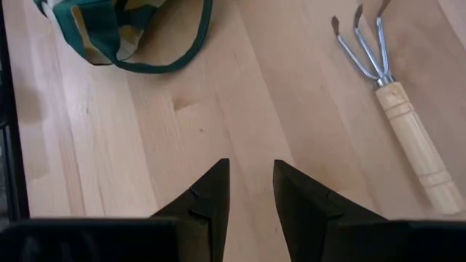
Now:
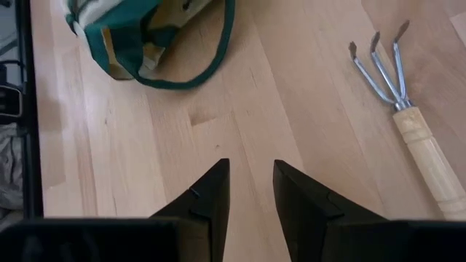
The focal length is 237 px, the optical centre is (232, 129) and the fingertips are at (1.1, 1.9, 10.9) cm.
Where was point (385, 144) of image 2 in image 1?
[368, 121]
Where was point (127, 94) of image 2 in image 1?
[107, 80]
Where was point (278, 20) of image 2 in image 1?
out of view
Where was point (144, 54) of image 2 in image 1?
[121, 37]
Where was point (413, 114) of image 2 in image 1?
[396, 90]
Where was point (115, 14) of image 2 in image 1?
out of view
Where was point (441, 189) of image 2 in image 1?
[422, 163]
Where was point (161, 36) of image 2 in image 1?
[138, 17]
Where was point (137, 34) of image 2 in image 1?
[112, 15]
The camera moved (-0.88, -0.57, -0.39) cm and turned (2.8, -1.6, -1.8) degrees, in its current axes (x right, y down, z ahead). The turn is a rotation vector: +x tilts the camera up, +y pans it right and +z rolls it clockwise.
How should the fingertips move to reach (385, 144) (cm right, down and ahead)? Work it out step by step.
Same point in image 1: (368, 121)
Lens distortion: small
Without the rotation = (368, 121) rotated by (-2.8, 1.6, 1.8) degrees = (377, 137)
Parallax in x = 377 − 385 = -8 px, too small to triangulate
Estimated depth ≈ 18.1 cm
Right of the camera = (x − centre x) × depth / focal length = (385 − 232) × 18.1 / 237 = 11.7 cm
Down from the camera = (y − centre y) × depth / focal length = (144 − 129) × 18.1 / 237 = 1.1 cm
Offset = (right, down, depth) − fingertips = (11.7, 1.1, 18.1) − (1.1, 1.9, 10.9) = (10.6, -0.8, 7.2) cm
Would the fingertips close on that exact spot? no
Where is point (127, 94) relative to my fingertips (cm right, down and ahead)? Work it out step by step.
Same point in image 1: (107, 80)
Lens distortion: small
Without the rotation = (107, 80) rotated by (-2.8, 1.6, 1.8) degrees = (118, 89)
Parallax in x = 118 − 127 = -9 px, too small to triangulate
Estimated depth ≈ 27.9 cm
Right of the camera = (x − centre x) × depth / focal length = (127 − 232) × 27.9 / 237 = -12.4 cm
Down from the camera = (y − centre y) × depth / focal length = (94 − 129) × 27.9 / 237 = -4.1 cm
Offset = (right, down, depth) − fingertips = (-12.4, -4.1, 27.9) − (1.1, 1.9, 10.9) = (-13.5, -6.0, 17.0) cm
Would the fingertips close on that exact spot? no
